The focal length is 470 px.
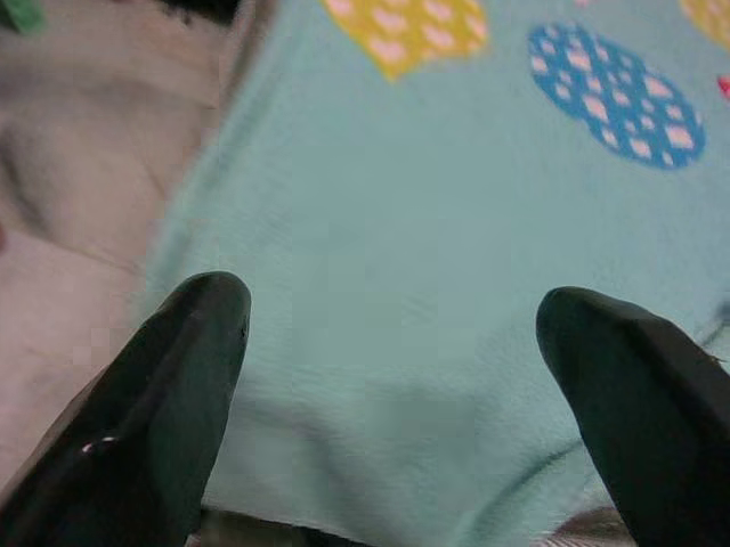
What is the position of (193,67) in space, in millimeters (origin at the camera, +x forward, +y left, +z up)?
(819, 310, 364)

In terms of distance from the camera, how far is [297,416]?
14.6cm

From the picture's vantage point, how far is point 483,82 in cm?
25.1

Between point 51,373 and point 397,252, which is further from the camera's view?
point 51,373

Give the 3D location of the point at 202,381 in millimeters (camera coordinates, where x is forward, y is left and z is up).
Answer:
(74, 26, -18)

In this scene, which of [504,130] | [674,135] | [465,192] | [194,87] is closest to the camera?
[465,192]

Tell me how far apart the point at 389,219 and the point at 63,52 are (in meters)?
0.890

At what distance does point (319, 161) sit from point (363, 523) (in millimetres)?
134

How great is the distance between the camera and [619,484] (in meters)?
0.075

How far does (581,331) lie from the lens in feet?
0.289

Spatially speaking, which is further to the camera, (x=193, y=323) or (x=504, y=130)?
(x=504, y=130)

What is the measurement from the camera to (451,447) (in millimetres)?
150

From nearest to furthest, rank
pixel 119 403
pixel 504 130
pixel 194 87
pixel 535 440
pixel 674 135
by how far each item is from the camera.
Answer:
pixel 119 403 → pixel 535 440 → pixel 504 130 → pixel 674 135 → pixel 194 87

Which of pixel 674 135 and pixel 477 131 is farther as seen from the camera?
pixel 674 135

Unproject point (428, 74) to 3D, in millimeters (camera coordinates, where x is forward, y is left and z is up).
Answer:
(240, -32, 103)

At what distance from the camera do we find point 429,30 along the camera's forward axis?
26.1 cm

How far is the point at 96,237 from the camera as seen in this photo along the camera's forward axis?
0.624 meters

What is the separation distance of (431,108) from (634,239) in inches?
4.59

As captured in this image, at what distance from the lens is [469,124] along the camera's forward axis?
229 millimetres

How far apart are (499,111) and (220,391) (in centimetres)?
21.3

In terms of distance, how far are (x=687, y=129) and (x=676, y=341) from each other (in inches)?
11.34

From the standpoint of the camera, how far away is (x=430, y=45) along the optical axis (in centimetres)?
25.4

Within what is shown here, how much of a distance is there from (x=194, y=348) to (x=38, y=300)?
609 mm
